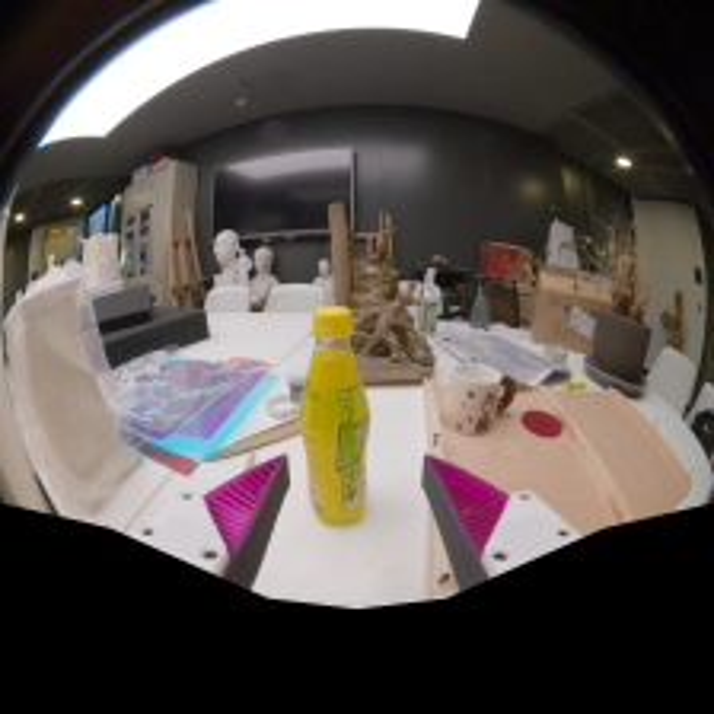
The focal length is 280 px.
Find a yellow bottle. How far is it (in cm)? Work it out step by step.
Pixel: (333, 406)
Endpoints: (301, 414), (368, 414)
Apparent size = 368 - 301 = 67 px
Actual size ~ 5.5 cm
Distance = focal length * actual size / apparent size = 280 * 5.5 / 67 = 23.0 cm
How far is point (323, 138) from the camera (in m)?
2.095
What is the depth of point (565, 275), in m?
0.884
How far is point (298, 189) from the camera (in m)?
2.224
